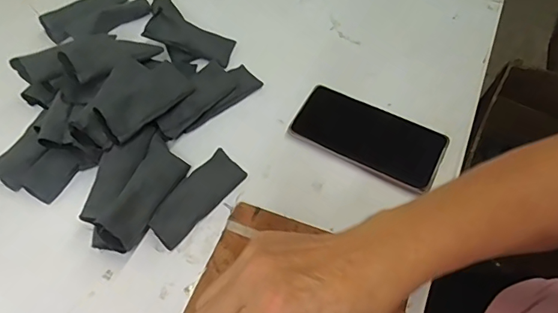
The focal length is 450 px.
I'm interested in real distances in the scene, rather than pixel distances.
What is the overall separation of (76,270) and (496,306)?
0.398m

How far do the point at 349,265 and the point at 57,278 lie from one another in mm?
317

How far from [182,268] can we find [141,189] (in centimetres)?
8.3

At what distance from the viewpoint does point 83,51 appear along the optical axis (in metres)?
0.457

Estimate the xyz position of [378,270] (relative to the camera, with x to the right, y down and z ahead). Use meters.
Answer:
(0.052, 0.058, 0.236)

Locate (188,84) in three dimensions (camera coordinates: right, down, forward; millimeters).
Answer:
(-96, -79, 493)

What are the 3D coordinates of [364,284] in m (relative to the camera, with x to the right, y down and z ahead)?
(0.044, 0.064, 0.231)

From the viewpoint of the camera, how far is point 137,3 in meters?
0.589

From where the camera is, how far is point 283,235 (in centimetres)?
25.7

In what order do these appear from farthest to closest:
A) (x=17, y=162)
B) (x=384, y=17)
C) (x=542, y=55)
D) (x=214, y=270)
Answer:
1. (x=542, y=55)
2. (x=384, y=17)
3. (x=17, y=162)
4. (x=214, y=270)

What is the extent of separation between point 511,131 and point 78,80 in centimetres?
88.5

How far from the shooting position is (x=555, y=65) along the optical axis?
1.555 meters

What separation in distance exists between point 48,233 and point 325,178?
0.890 feet

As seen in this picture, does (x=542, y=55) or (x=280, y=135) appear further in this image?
(x=542, y=55)

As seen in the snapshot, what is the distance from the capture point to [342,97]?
0.512 meters

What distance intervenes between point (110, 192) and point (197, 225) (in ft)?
0.281

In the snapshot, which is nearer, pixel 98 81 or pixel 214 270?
pixel 214 270

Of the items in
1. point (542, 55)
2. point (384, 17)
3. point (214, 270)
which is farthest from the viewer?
point (542, 55)

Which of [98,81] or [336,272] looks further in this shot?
[98,81]

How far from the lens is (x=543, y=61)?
1.461 m

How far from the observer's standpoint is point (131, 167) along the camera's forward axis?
0.441m

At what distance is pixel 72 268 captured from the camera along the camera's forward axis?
442 millimetres

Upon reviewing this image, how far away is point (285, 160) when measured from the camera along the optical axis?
19.00 inches
